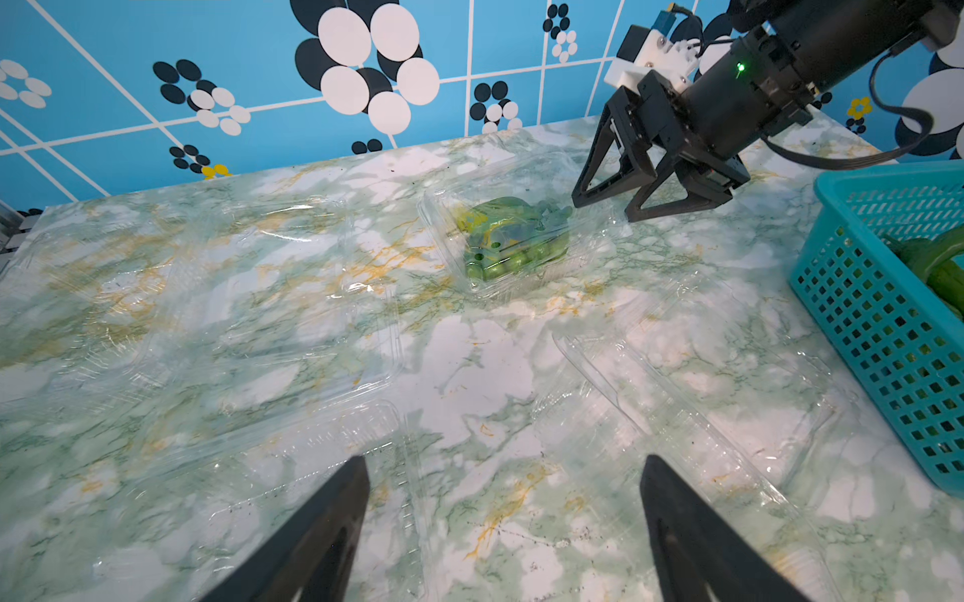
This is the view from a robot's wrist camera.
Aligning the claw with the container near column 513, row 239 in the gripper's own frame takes 16 millimetres right and 29 millimetres down.
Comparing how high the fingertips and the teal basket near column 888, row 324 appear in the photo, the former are lower.
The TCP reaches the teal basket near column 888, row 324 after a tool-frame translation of 301 millimetres right, 57 millimetres down and 154 millimetres forward.
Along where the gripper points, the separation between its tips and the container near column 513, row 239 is 258 millimetres.
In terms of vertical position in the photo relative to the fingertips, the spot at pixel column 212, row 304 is further up.
